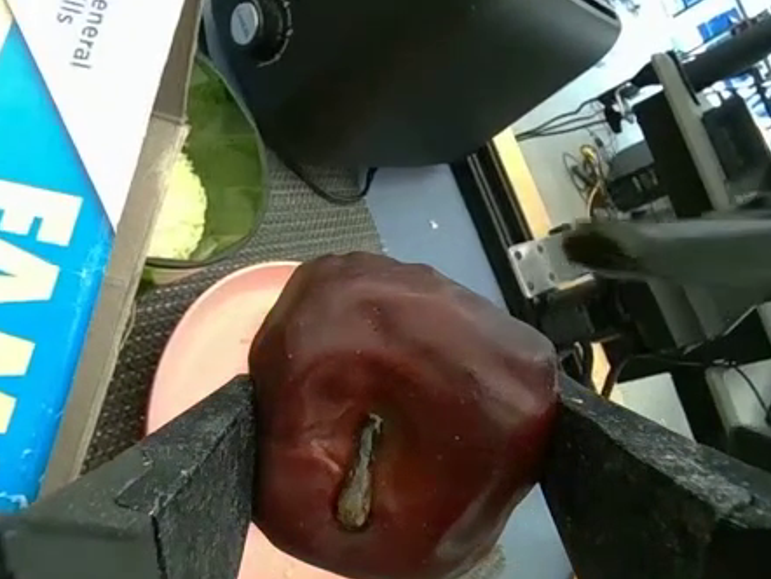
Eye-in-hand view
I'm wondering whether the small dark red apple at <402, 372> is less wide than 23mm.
No.

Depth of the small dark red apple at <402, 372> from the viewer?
8.8cm.

